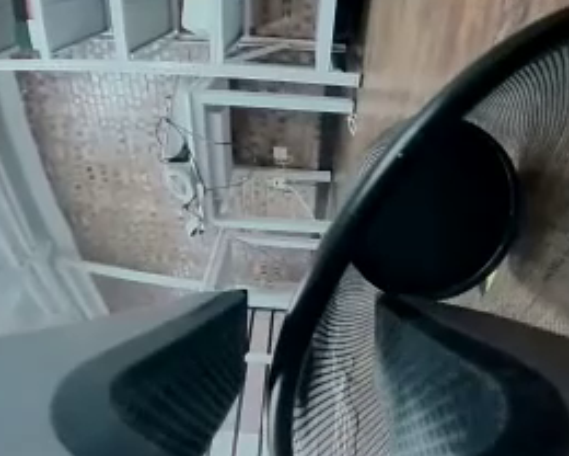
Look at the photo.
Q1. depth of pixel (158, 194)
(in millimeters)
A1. Pixel (158, 194) sits about 2422 millimeters away.

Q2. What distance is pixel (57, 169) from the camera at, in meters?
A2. 2.374 meters.

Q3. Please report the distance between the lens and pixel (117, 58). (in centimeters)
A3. Pixel (117, 58) sits about 115.4 centimeters away.

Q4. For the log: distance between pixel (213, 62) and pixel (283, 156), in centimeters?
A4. roughly 97.9 centimeters

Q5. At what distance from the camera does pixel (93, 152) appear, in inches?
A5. Depth: 87.6 inches.

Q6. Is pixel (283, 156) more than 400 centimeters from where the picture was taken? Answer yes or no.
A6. no

